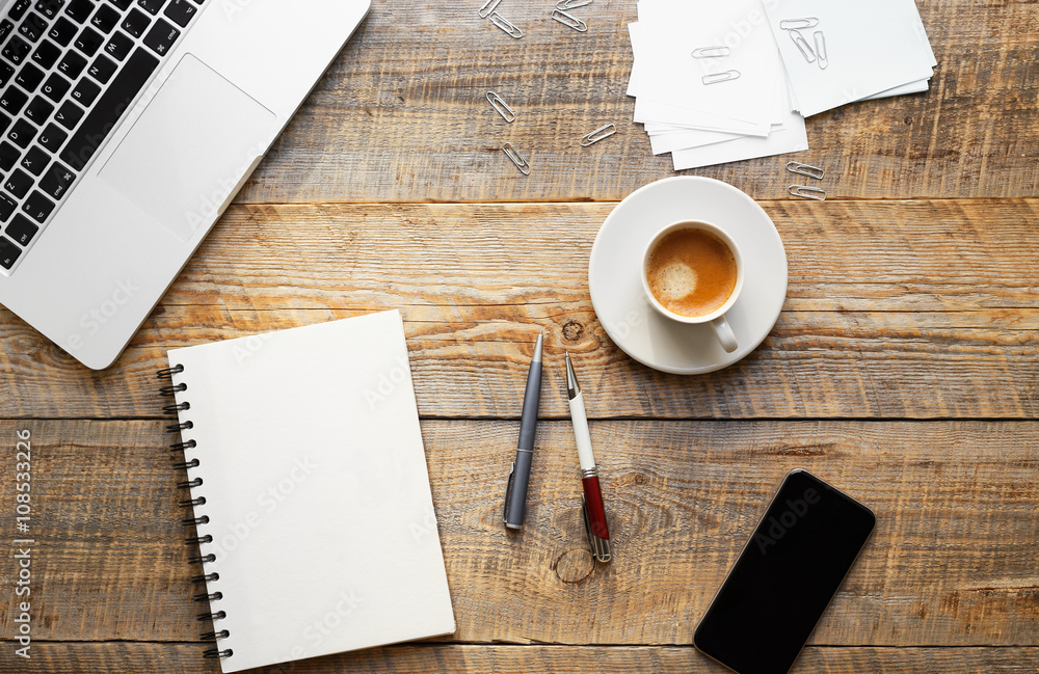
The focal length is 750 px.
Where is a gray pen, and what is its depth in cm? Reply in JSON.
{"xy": [525, 447], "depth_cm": 51.6}
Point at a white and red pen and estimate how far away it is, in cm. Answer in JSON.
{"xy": [587, 472], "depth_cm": 51.6}
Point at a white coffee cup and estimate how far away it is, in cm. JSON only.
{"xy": [719, 312], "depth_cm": 47.8}
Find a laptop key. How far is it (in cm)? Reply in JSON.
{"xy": [109, 108], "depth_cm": 50.3}
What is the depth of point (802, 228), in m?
0.530
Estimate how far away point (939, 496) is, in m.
0.524
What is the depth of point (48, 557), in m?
0.539
